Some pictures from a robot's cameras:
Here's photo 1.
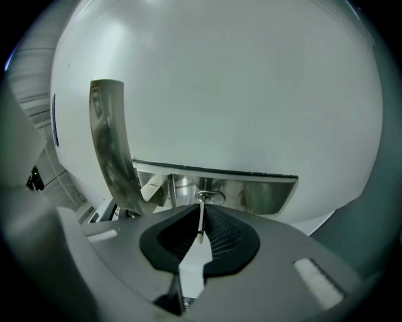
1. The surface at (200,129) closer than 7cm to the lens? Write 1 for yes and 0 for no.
0
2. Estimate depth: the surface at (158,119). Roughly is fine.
Around 16cm
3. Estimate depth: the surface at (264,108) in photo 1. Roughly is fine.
Around 13cm
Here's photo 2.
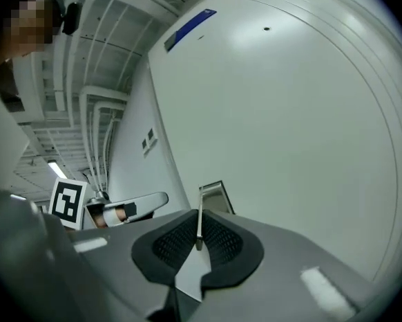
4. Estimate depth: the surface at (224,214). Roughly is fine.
Around 9cm
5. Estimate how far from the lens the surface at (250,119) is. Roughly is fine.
Around 19cm
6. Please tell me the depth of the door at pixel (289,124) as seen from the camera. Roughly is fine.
Around 15cm
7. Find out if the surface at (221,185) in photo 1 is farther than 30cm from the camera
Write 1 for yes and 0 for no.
0
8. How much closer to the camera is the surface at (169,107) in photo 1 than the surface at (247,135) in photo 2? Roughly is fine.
5cm
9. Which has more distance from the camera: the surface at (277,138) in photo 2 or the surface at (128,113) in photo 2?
The surface at (128,113) in photo 2
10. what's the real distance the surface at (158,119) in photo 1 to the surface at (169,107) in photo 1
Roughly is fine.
Around 3cm
